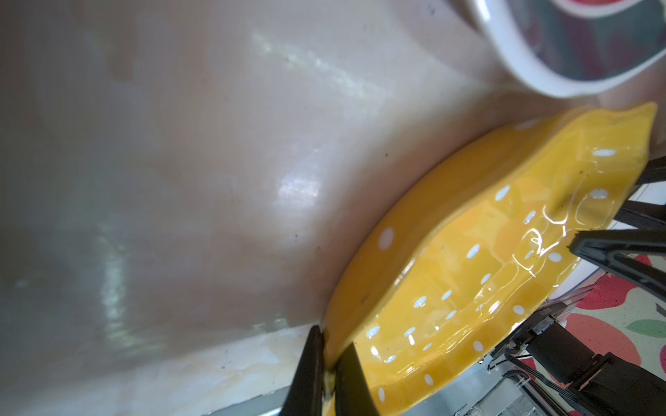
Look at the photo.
Input: Estimate, in the real 3D scene, the distance from the surface at (467, 275) to the surface at (373, 48). Answer in metres.
Output: Roughly 0.129 m.
Input: The surface at (190, 268) and the surface at (267, 374): distance (metres)?
Output: Roughly 0.074 m.
Input: I'm trying to figure out how much farther back the surface at (569, 327) is than the surface at (296, 378). Any idea (metres)?
Output: Roughly 0.492 m.
Input: Guess how far the surface at (190, 268) is from the lens. Answer in metres.
Output: Roughly 0.063 m.
Input: What's the camera's distance to the surface at (467, 275) (metres)?
Output: Roughly 0.134 m.
Input: Of the surface at (281, 200) and the surface at (267, 374), which is a longer way from the camera?
Output: The surface at (267, 374).
